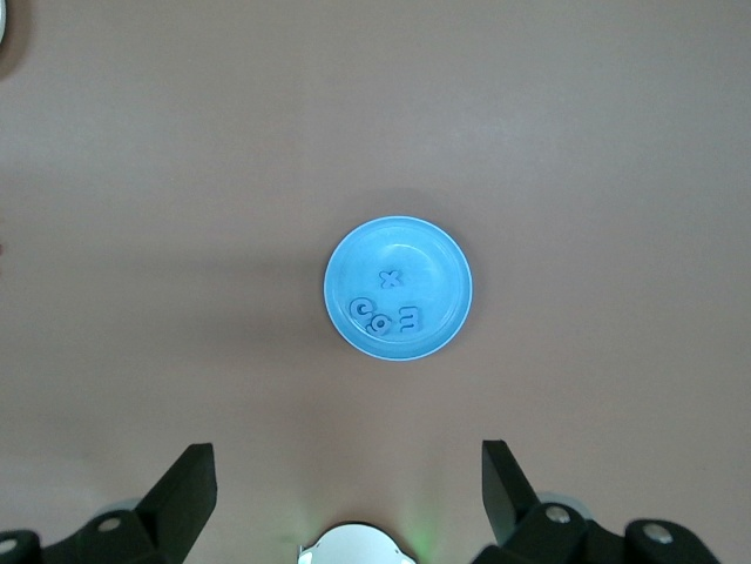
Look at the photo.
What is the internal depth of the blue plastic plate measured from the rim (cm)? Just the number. 1.6
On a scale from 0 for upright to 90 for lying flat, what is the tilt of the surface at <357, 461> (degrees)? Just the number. 90
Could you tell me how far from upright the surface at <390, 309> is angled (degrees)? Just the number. 88
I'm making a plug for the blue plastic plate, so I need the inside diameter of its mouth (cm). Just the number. 18.4
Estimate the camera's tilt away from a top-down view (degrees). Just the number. 13
